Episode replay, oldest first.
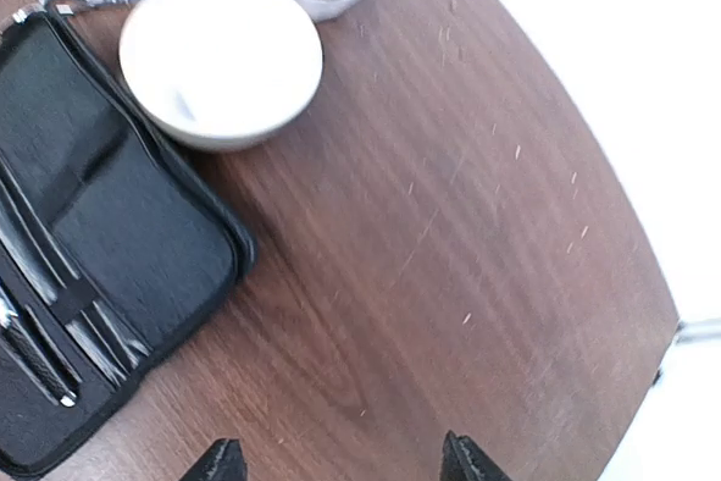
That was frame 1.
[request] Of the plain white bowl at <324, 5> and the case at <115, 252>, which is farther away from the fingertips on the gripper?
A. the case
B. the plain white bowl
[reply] B
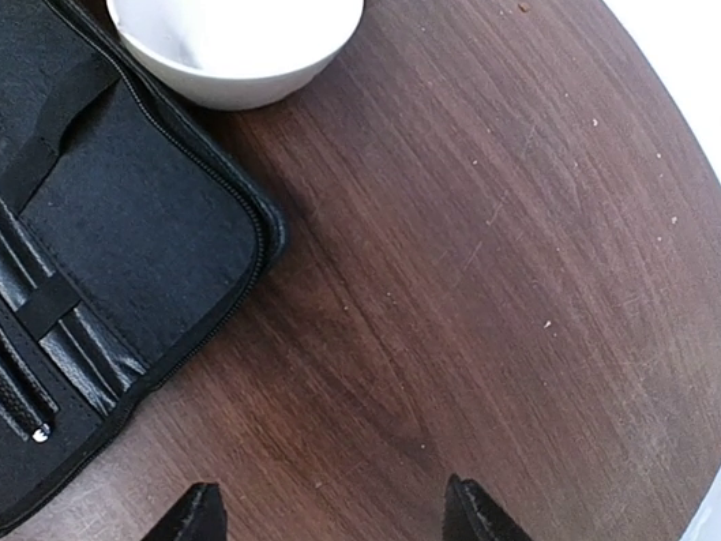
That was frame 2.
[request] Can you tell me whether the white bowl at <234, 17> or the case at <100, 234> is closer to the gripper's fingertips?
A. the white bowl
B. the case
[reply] B
